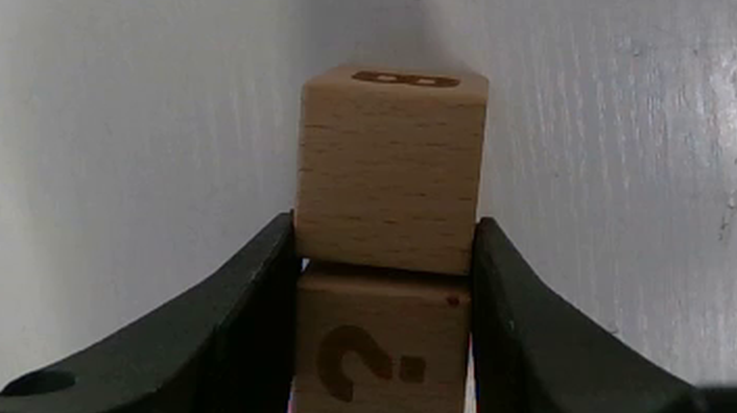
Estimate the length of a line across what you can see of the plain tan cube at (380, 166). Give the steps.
True span ≈ 3.0 cm
Opposite edges: (299, 159), (478, 175)
Apparent span = √((478 - 299)² + (175 - 159)²) = 180 px
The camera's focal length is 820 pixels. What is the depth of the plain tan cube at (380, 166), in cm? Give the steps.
Distance = focal length · true span / apparent span = 820 · 3.0 / 180 = 13.7 cm
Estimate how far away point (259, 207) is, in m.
0.165
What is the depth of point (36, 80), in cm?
16.5
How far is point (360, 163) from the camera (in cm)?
13.5
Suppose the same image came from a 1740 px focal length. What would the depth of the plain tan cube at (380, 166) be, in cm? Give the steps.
Distance = focal length · true span / apparent span = 1740 · 3.0 / 180 = 29.0 cm
